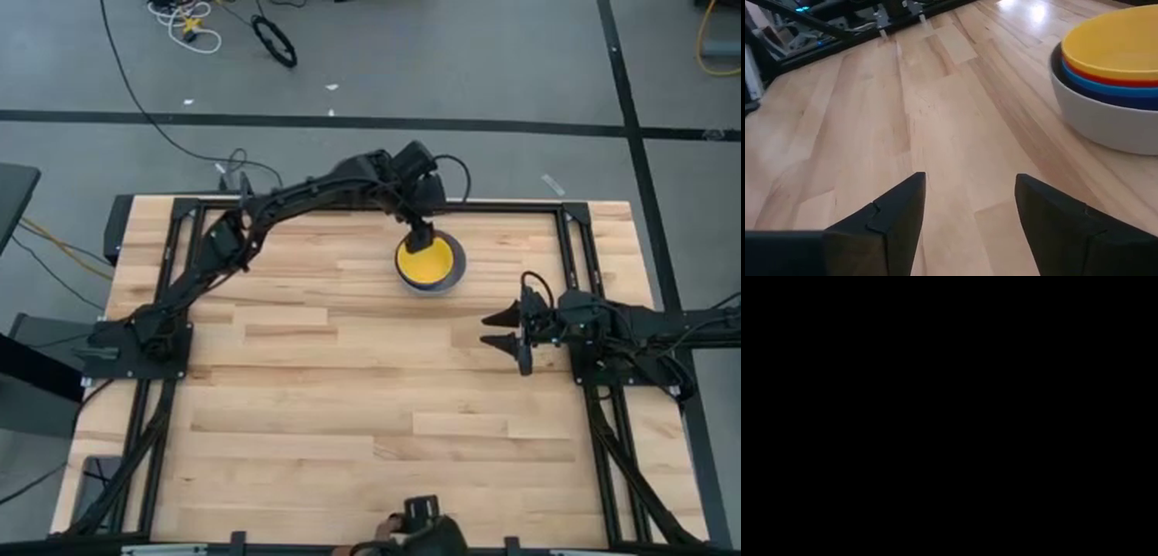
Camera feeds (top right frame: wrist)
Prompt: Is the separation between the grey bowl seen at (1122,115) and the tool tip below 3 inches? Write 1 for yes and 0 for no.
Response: 0

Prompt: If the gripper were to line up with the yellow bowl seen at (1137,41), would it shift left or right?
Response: Going by the photo, right.

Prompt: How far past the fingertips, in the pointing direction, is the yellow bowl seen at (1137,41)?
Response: 15 centimetres along the approach axis.

